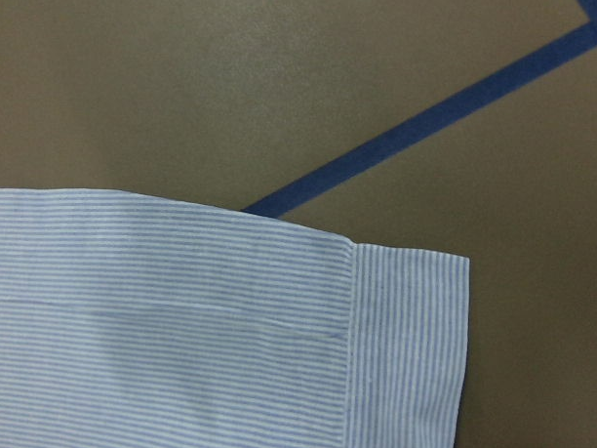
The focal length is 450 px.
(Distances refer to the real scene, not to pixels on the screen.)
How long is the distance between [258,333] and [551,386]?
0.363ft

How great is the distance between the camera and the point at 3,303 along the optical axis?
0.201 metres

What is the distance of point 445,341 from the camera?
16.9cm

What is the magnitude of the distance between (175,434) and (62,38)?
0.608ft

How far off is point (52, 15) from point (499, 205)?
219mm

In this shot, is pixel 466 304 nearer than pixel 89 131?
Yes

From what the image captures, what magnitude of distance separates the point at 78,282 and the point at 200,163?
0.074 meters

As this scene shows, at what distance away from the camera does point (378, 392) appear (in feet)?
0.562

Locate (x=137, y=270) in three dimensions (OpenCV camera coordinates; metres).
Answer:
(-0.069, 0.020, 0.192)

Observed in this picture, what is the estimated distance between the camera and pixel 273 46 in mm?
194

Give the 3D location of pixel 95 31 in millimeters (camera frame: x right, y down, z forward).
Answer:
(-95, -90, 209)

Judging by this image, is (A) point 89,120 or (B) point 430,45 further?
(A) point 89,120

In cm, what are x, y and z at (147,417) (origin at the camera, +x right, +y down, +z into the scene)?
(-6.2, 7.9, 18.4)

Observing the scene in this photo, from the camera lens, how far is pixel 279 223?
0.182 metres

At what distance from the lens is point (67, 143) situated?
205mm

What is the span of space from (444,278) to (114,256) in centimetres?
13.7

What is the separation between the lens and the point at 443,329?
17.0 cm

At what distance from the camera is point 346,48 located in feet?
0.619

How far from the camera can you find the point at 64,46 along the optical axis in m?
0.210

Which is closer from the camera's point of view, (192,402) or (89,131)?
(192,402)

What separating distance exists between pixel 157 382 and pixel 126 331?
25mm
